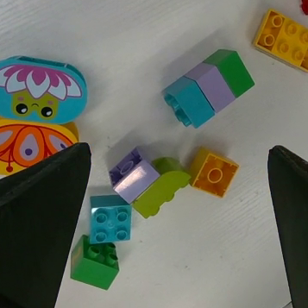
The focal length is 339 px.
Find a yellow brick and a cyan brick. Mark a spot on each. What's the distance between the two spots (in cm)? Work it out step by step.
Yellow brick: at (291, 40), depth ~ 27.5 cm
Cyan brick: at (111, 217), depth ~ 26.0 cm
Offset across the image ~ 20.0 cm
Depth offset = 27.5 - 26.0 = 1.5 cm
Straight-line distance = sqrt(offset across the image**2 + depth offset**2) = sqrt(20.0**2 + 1.5**2) = 20.1 cm
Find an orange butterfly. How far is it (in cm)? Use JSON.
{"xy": [14, 146], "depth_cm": 21.5}
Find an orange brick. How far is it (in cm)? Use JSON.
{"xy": [215, 173], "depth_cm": 28.3}
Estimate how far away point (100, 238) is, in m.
0.261
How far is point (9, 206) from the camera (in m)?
0.084
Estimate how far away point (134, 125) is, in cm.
26.9
